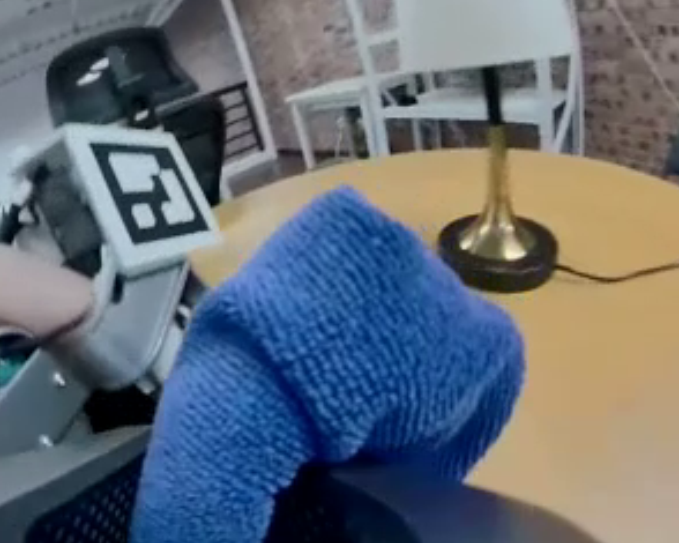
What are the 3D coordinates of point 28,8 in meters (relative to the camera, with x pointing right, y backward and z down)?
(-2.931, -2.072, -2.853)

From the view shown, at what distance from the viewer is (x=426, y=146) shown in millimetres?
2577

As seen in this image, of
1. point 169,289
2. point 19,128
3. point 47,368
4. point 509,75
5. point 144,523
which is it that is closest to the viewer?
point 144,523

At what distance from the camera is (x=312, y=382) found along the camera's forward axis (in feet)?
0.226

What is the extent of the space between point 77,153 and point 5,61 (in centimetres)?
515.0

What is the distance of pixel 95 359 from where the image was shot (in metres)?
0.091

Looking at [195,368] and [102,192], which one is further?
[102,192]

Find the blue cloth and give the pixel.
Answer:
(338, 345)

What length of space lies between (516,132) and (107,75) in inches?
85.00

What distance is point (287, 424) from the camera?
0.069m

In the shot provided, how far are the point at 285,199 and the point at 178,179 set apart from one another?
1.796ft

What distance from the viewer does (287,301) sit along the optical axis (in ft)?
0.224

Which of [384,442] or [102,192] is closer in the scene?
[384,442]

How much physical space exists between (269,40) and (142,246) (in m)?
3.760

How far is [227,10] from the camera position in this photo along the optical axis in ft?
9.847

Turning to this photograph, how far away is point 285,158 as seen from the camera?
12.404ft

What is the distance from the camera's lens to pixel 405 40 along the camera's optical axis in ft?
0.954

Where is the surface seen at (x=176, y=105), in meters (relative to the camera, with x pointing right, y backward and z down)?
(-0.331, -0.653, -0.369)
